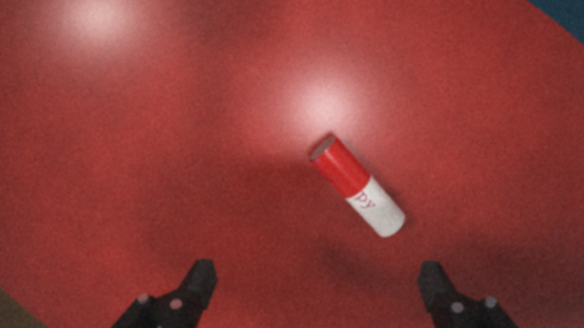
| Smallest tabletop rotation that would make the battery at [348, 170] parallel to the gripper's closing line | 49° |
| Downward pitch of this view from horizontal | 73° |
